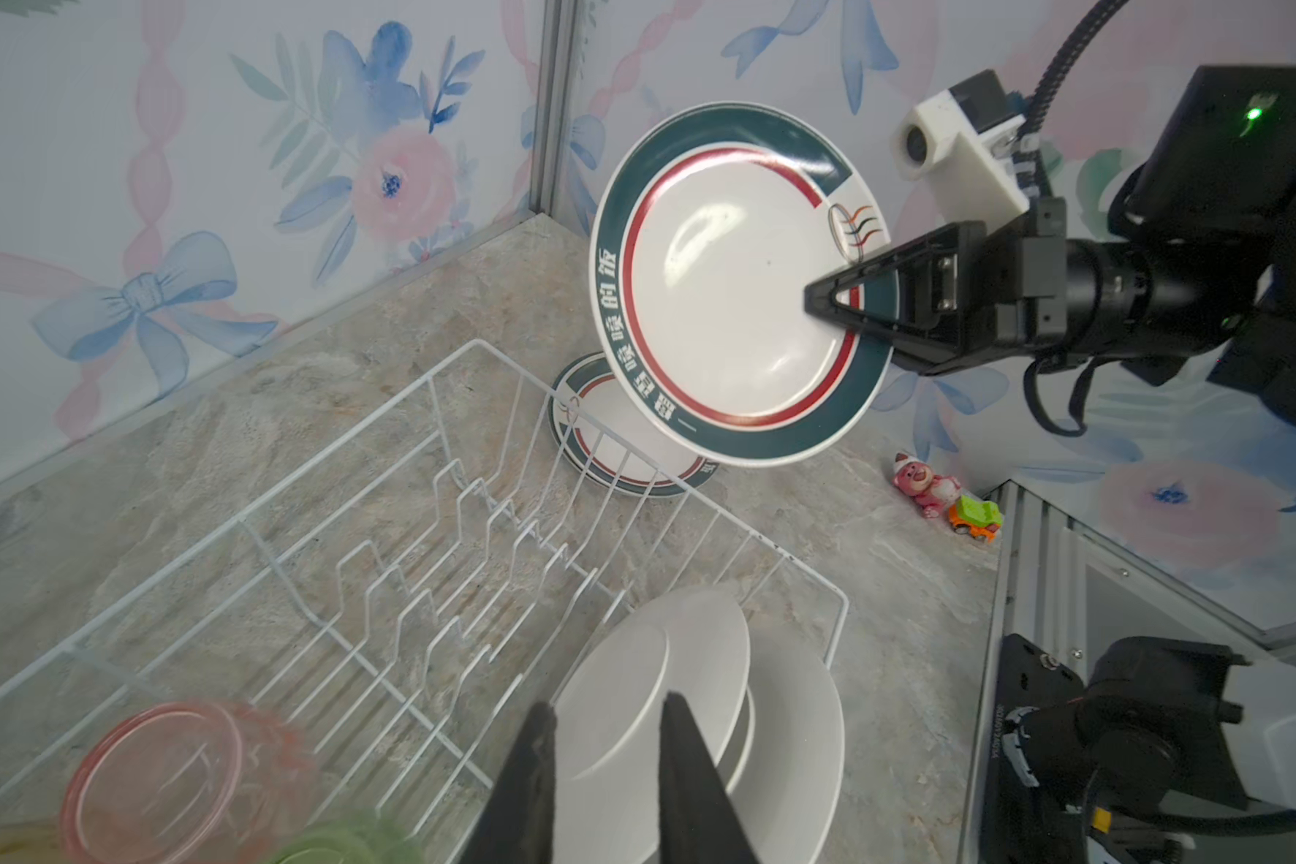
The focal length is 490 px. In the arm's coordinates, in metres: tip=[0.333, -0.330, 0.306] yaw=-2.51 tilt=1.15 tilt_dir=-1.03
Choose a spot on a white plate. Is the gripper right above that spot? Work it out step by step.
White plate: pixel (727, 194)
Where the gripper would land: (510, 826)
Offset right in the image ≈ 0.079 m
Offset up in the image ≈ 0.249 m
Image right, in the arm's axes = (cos(yaw), sin(yaw)) = (cos(-2.51), sin(-2.51)) = (-0.807, -0.590)
Image up, in the arm's axes = (-sin(yaw), cos(yaw)) = (0.590, -0.807)
Move = offset right × image right + offset up × image up = 0.079 × (-0.807, -0.590) + 0.249 × (0.590, -0.807) = (0.083, -0.248) m
New position = tip + move = (0.333, -0.330) + (0.083, -0.248) = (0.416, -0.578) m
Distance to move = √(0.083² + (-0.248)²) = 0.262 m
Lined up (within 0.02 m)? 0.262 ≥ 0.02, so no
